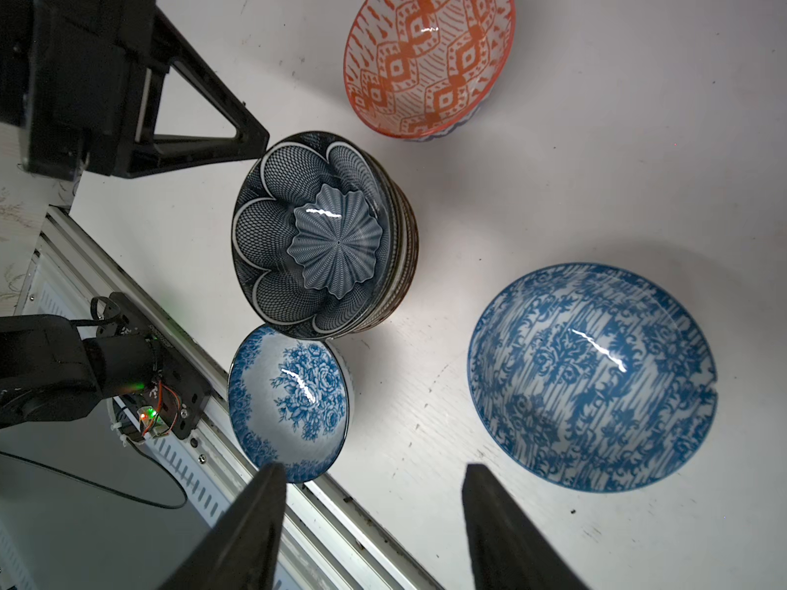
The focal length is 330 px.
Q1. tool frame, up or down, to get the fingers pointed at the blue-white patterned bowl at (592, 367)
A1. down

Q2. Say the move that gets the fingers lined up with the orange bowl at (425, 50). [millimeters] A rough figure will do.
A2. 45 millimetres to the right, 132 millimetres up

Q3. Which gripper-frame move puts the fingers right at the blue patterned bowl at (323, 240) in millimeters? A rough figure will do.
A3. 33 millimetres to the left, 13 millimetres up, 168 millimetres forward

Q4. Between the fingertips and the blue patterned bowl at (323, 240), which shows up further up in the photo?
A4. the blue patterned bowl at (323, 240)

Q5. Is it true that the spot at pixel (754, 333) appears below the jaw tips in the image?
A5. no

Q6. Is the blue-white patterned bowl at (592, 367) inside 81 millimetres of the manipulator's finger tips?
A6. no

